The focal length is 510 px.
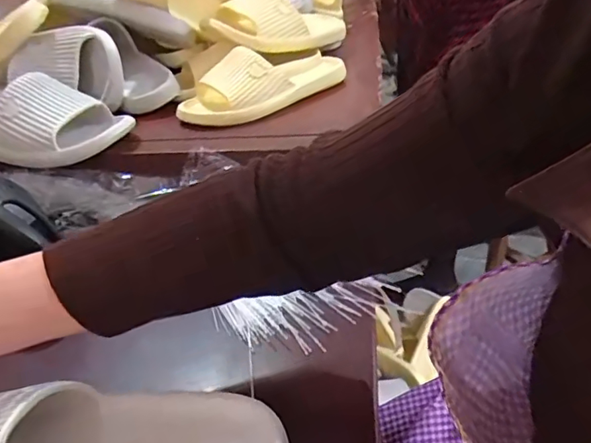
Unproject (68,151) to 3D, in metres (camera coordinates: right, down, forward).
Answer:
(-0.252, -0.077, 0.561)

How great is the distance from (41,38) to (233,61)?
0.262 meters

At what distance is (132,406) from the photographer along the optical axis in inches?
13.67

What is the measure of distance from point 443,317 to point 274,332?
0.619 feet

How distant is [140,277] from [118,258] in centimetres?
1.9

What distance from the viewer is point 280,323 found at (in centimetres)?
44.0

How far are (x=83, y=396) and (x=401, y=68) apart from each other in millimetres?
1093

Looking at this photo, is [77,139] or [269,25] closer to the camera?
[77,139]

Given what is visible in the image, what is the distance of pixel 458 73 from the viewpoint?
25.5 centimetres

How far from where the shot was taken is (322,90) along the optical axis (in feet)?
2.311

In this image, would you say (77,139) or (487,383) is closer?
(487,383)

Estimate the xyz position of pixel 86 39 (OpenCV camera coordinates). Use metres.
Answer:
(-0.271, -0.236, 0.659)

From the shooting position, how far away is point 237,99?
62.4 centimetres

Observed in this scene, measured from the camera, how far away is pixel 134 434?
1.111 ft

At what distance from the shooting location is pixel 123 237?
0.327 meters

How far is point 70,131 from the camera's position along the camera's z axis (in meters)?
0.605

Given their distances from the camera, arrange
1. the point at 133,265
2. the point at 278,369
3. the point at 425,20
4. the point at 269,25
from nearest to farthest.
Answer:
the point at 133,265 < the point at 278,369 < the point at 269,25 < the point at 425,20

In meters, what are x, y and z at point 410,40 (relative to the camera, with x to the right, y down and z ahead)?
(0.275, -0.433, 1.233)

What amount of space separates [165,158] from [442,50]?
87.9 centimetres

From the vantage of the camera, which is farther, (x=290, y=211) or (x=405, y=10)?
(x=405, y=10)

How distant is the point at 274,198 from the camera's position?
1.087 feet

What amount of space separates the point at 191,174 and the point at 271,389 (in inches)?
9.49

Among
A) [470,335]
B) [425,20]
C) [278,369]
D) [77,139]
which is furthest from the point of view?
[425,20]
